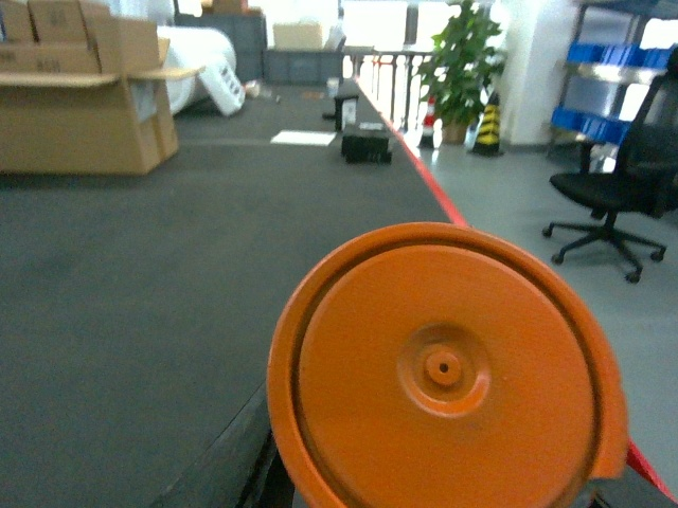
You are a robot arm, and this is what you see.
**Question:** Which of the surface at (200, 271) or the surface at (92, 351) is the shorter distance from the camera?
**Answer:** the surface at (92, 351)

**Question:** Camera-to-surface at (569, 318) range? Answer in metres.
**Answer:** ~0.065 m

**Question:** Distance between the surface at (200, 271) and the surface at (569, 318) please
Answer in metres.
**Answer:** ~0.718 m

